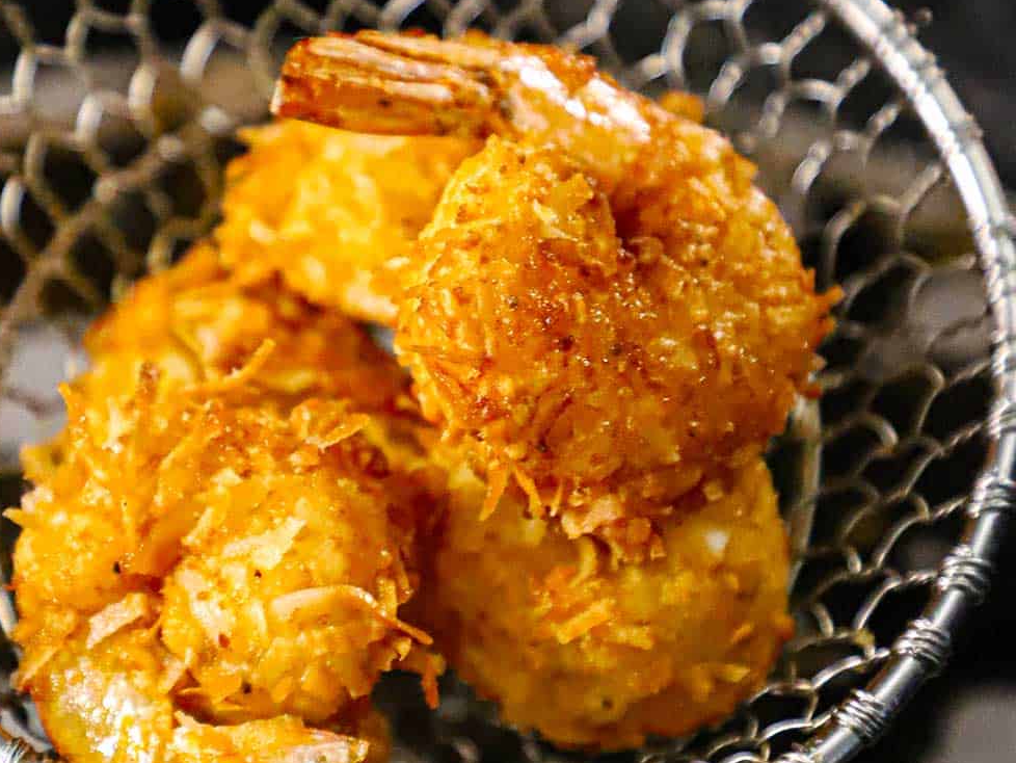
Ignore everything else; how wide is the shrimp tail at pixel (x=386, y=85)? 1.0 centimetres.
need width of the coconut shrimp at pixel (x=578, y=275) 4.1 centimetres.
Depth reading at the coconut shrimp at pixel (x=578, y=275)? 25.0 centimetres.
